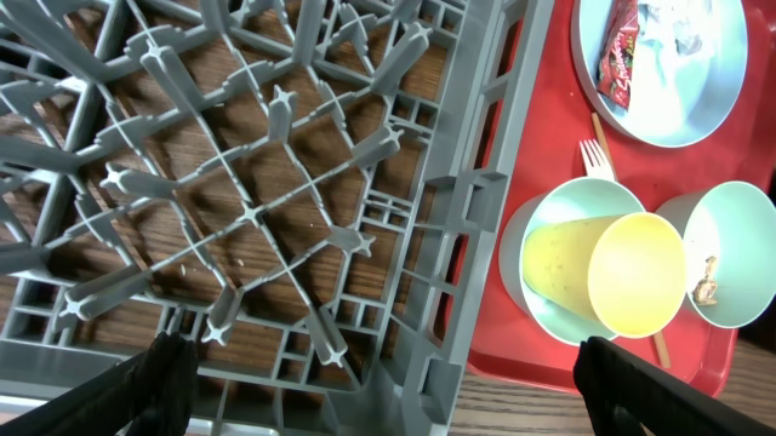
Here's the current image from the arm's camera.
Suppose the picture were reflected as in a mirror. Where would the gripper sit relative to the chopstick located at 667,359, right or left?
right

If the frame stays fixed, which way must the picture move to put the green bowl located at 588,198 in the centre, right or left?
left

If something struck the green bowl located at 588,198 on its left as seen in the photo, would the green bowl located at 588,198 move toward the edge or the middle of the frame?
the edge

